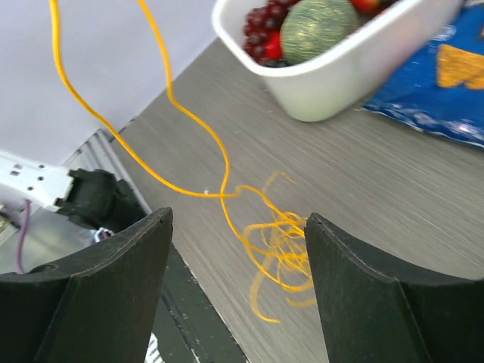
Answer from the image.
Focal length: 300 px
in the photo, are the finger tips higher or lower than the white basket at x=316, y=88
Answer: lower
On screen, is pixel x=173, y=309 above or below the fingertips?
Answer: below
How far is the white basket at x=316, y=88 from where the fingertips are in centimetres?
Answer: 30.4 cm
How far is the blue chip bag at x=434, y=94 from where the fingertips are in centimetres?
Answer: 38.8 cm
